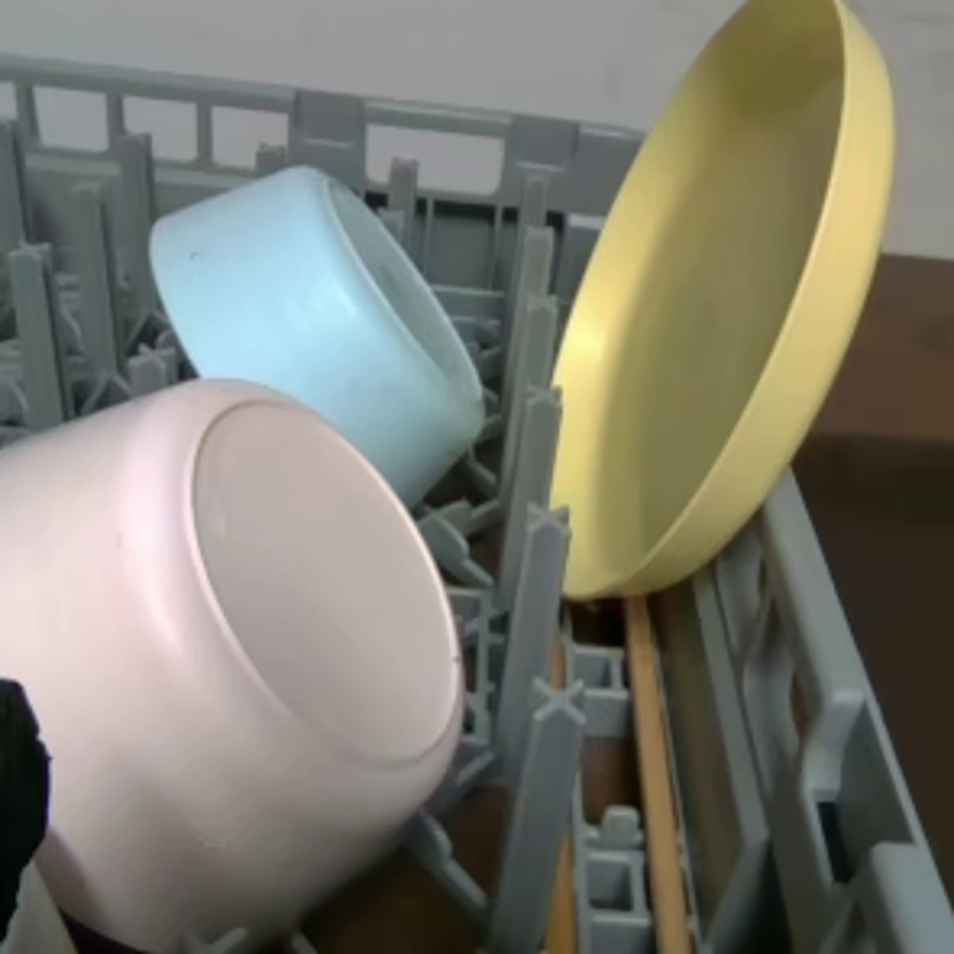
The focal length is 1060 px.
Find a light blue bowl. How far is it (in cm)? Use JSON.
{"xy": [308, 318], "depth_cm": 27.1}
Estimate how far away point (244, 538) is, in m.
0.195
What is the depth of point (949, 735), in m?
0.318
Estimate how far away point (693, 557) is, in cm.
24.8
